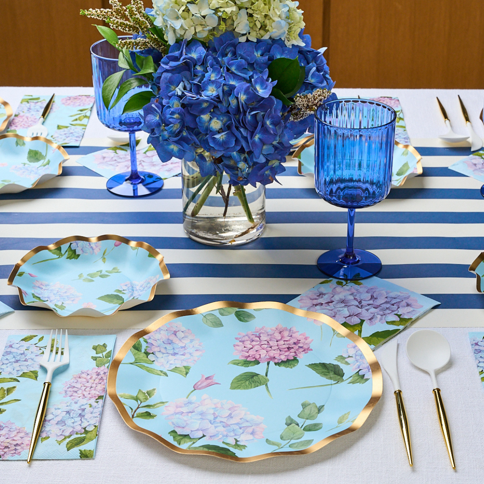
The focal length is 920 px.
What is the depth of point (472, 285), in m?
1.083
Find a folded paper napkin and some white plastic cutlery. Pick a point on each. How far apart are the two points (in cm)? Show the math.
Folded paper napkin: at (366, 306), depth ≈ 105.0 cm
White plastic cutlery: at (393, 376), depth ≈ 94.6 cm
Offset in the image plane ≈ 6.7 cm
Depth offset = 105.0 - 94.6 = 10.4 cm
Straight-line distance = √(offset in the image plane² + depth offset²) = √(6.7² + 10.4²) = 12.4 cm
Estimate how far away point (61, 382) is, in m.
0.950
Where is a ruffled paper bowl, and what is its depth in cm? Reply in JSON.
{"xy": [88, 276], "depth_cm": 111.6}
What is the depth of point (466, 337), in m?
1.004
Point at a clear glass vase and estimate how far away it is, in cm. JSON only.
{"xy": [220, 208], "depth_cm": 115.7}
